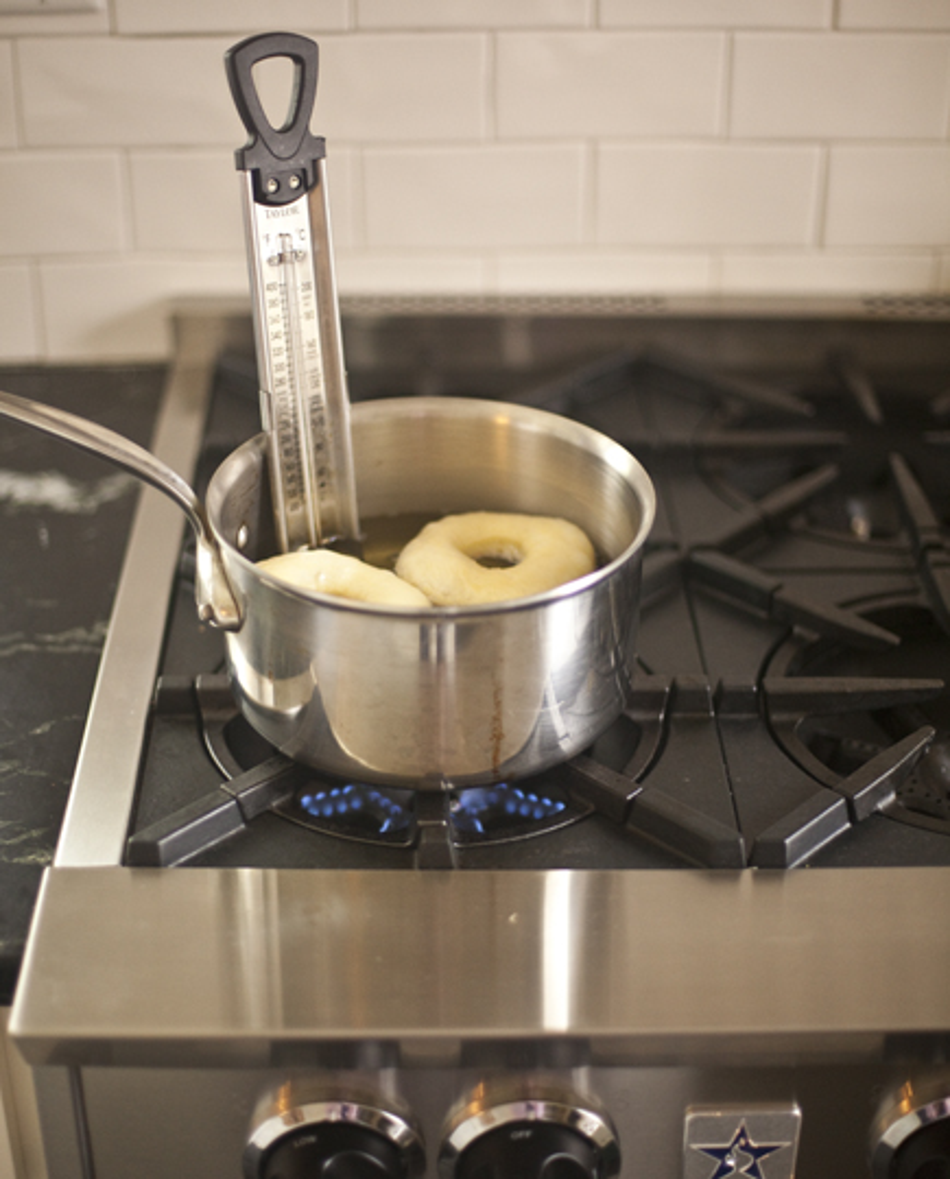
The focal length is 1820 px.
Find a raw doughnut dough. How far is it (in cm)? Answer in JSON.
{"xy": [501, 542], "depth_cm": 82.3}
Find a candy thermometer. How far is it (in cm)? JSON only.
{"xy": [295, 300], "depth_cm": 76.2}
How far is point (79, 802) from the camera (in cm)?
74.5
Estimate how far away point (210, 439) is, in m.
1.00
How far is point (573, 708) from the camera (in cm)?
72.8
